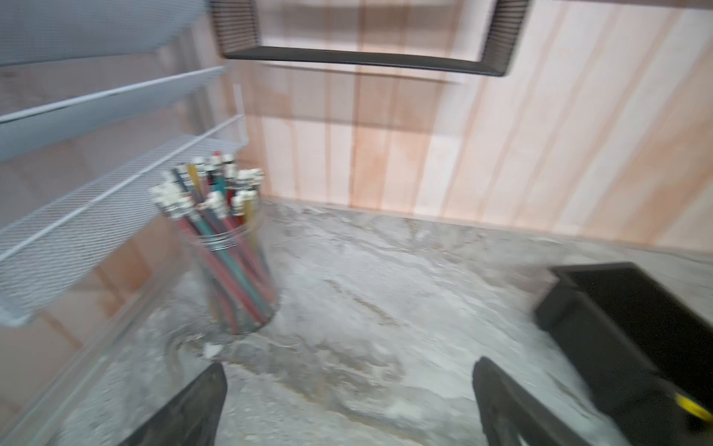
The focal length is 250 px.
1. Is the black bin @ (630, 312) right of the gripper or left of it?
right
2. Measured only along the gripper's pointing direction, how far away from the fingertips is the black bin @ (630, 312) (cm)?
17.8 centimeters
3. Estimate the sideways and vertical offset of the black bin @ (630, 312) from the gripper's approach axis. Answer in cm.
36.0 centimeters right, 14.8 centimeters down
